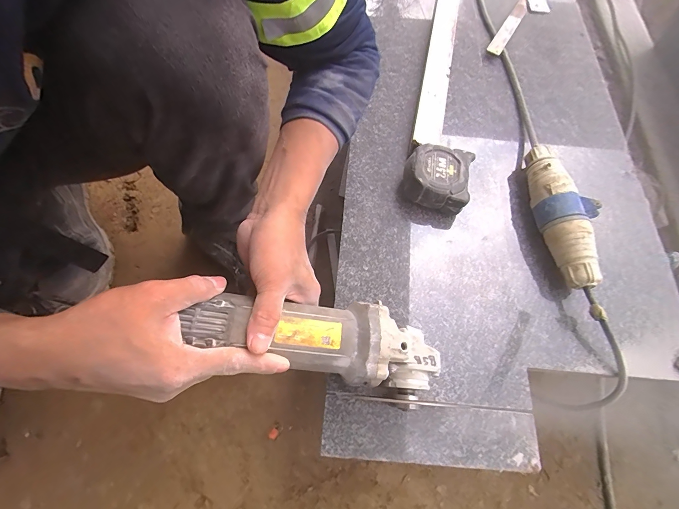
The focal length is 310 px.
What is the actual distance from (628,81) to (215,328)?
4.344ft

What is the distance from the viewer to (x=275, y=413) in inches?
20.48

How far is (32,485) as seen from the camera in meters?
0.467

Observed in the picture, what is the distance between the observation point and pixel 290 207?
27.4cm

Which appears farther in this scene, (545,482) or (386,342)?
(545,482)

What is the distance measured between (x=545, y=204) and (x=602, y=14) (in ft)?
3.646

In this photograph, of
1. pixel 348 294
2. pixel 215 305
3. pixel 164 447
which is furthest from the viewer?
pixel 164 447

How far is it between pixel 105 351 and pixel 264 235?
0.436 ft

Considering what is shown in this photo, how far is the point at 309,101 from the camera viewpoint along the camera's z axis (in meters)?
0.309

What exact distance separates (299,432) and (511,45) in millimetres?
817

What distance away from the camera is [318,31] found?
0.872 feet

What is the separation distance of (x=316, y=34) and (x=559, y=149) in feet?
1.389

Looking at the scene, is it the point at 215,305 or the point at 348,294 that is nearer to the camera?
the point at 215,305

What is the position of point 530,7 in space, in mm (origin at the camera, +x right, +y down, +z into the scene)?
(381, -492, 618)

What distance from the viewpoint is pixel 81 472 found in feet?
1.557

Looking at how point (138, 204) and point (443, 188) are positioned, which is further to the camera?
point (138, 204)

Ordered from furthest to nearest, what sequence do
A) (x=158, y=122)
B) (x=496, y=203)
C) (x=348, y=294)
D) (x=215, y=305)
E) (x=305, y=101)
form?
(x=496, y=203), (x=348, y=294), (x=305, y=101), (x=215, y=305), (x=158, y=122)

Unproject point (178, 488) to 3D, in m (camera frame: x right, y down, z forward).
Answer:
(-0.244, 0.356, 0.470)

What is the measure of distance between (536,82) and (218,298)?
24.99 inches

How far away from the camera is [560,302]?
0.391 metres

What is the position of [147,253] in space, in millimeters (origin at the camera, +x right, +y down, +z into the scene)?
(-385, -2, 621)

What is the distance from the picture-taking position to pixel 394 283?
368 millimetres

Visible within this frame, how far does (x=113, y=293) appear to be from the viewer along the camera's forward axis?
21.5 centimetres
